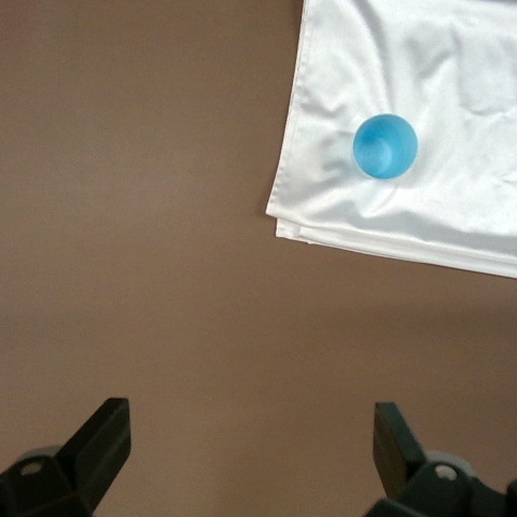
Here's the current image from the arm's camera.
Q: For the blue cup, is its width over 3 centimetres? (yes/no)
A: Yes.
Q: If I'm looking through this camera, how far away is the blue cup in centimetres? No need to be exact. Tell me briefly.
A: Looking through the camera, the blue cup is about 49 centimetres away.
